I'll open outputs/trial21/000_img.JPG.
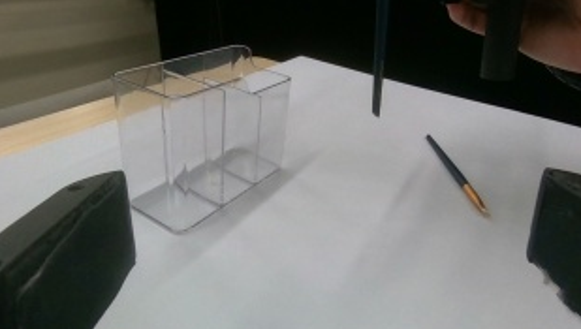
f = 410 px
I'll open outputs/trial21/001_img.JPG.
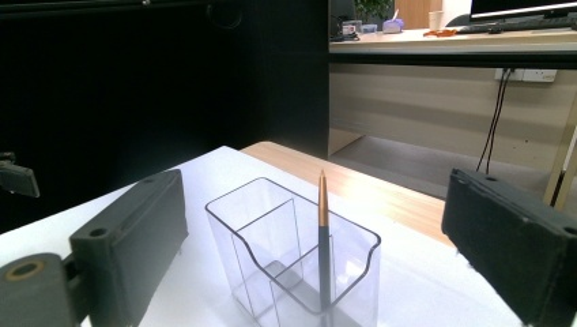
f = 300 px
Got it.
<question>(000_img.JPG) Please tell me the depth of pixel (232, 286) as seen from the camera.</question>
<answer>roughly 24.8 centimetres</answer>
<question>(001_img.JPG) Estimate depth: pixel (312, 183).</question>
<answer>roughly 47.6 centimetres</answer>
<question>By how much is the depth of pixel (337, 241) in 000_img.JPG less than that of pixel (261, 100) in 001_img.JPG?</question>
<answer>127.5 centimetres</answer>
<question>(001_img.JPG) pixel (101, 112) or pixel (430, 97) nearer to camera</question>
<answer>pixel (101, 112)</answer>
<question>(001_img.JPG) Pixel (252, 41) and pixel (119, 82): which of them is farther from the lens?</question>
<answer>pixel (252, 41)</answer>
